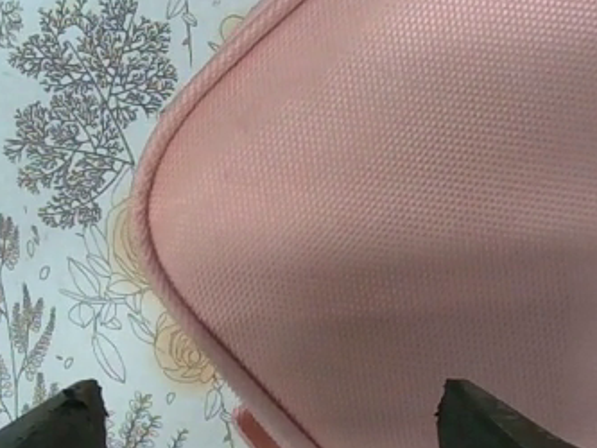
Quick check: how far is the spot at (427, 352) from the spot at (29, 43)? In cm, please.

I'd say 18.7 cm.

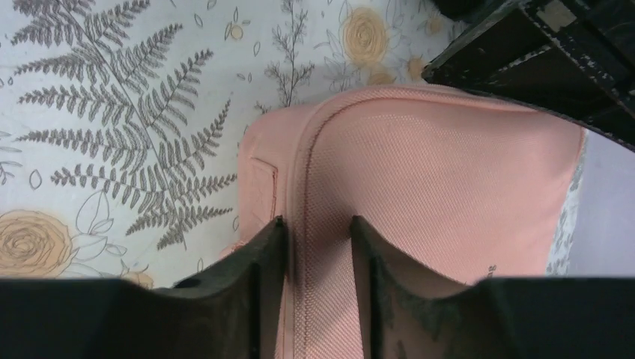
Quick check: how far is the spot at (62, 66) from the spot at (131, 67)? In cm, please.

I'd say 2.9 cm.

